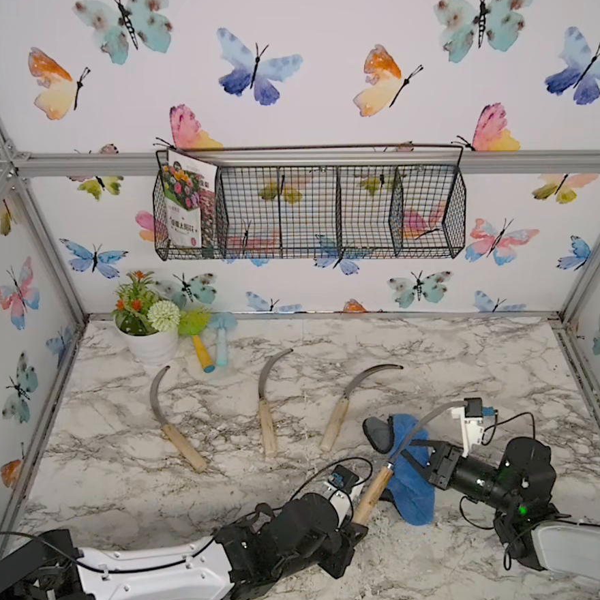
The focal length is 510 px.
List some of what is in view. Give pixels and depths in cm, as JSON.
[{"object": "green yellow toy brush", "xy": [193, 324], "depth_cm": 120.1}]
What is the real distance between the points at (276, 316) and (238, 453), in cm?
39.7
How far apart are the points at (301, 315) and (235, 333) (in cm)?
17.4
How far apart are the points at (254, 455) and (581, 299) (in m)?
0.84
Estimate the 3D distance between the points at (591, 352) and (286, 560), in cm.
92.0
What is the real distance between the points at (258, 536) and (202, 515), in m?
0.30
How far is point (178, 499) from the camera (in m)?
0.94
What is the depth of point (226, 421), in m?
1.04
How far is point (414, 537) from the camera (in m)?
0.90
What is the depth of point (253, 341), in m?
1.19
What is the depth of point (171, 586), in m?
0.52
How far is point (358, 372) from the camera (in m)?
1.13
